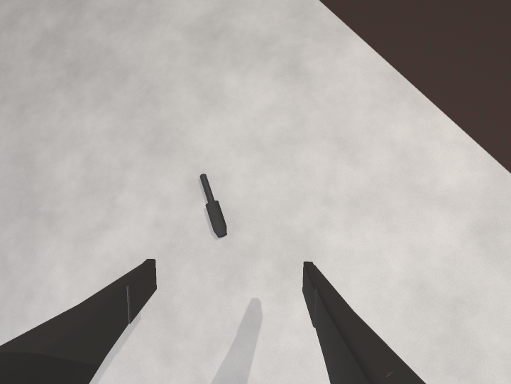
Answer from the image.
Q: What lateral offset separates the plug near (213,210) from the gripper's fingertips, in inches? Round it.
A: Maybe 1 inch to the left.
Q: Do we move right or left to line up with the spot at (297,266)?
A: Right for the spot at (297,266).
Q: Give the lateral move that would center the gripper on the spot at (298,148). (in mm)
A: 52 millimeters to the right to line up with the spot at (298,148).
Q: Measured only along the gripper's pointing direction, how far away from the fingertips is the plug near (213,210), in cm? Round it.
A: 10 centimeters from the fingertips.
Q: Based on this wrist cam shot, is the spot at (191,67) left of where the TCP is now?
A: yes
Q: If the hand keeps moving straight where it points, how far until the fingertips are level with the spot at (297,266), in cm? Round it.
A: That'd be 8 centimeters.
